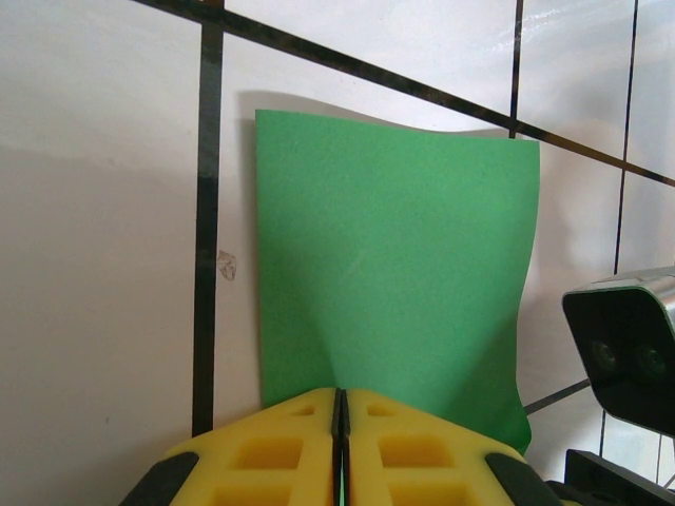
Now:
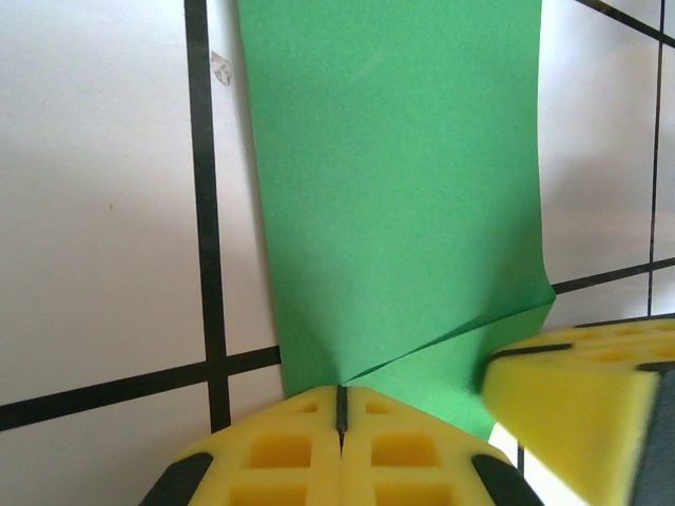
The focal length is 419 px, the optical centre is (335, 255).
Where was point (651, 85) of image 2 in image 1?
[614, 209]
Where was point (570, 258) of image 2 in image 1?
[536, 381]
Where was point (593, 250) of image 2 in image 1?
[557, 368]
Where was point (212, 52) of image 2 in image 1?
[220, 251]
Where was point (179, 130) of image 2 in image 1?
[181, 331]
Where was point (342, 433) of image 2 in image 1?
on the gripper
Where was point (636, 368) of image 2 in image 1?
out of view
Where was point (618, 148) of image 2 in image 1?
[584, 270]
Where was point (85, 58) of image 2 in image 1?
[95, 278]
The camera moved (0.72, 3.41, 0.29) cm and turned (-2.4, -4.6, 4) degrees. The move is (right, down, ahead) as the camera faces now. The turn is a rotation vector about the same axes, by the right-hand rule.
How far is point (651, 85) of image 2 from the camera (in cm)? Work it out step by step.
Same point in image 1: (614, 209)
Lens distortion: small
Corrected for the turn = (614, 209) rotated by (2.4, 4.6, -4) degrees = (663, 166)
Disparity in y = 166 - 85 = 81 px
Pixels from centre = 166 - 255 = -89 px
Depth = (focal length * move down - pixels from centre * move ahead) / disparity = (419 * 3.41 - (-89) * 0.29) / 81 = (1428.79 - (-25.81)) / 81 = 1454.6 / 81 = 18.0 cm
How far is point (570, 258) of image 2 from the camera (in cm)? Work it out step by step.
Same point in image 1: (536, 381)
Lens distortion: small
Corrected for the turn = (536, 381) rotated by (2.4, 4.6, -4) degrees = (585, 351)
Disparity in y = 351 - 258 = 93 px
Pixels from centre = 351 - 255 = 96 px
Depth = (focal length * move down - pixels from centre * move ahead) / disparity = (419 * 3.41 - 96 * 0.29) / 93 = (1428.79 - 27.84) / 93 = 1400.95 / 93 = 15.1 cm
